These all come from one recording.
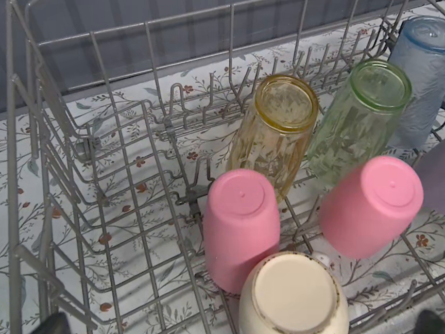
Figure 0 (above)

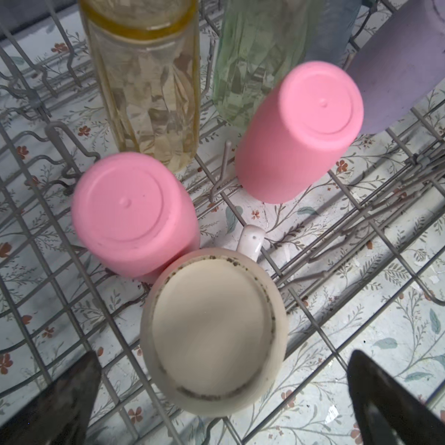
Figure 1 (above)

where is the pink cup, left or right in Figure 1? Right
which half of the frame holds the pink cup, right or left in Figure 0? Right
